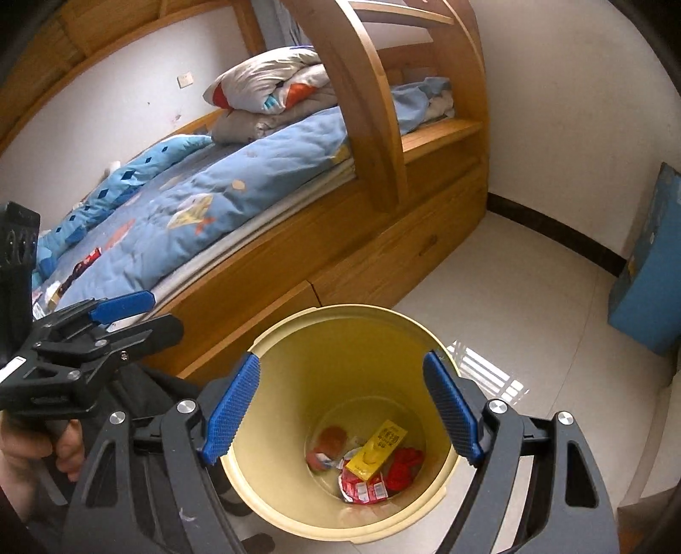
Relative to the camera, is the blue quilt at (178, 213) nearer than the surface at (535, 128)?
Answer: yes
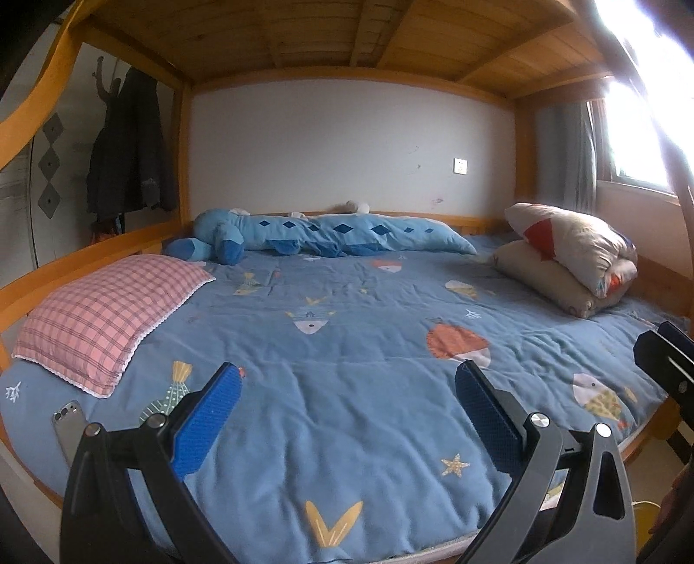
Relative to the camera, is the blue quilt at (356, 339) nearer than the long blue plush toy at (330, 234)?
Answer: yes
